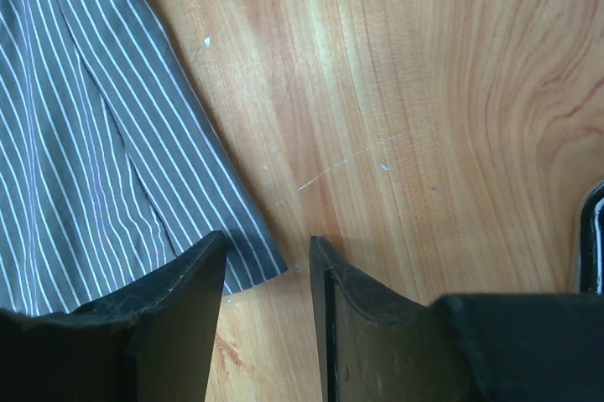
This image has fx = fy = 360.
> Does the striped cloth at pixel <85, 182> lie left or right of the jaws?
left
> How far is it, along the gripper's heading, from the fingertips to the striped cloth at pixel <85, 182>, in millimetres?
~37 millimetres
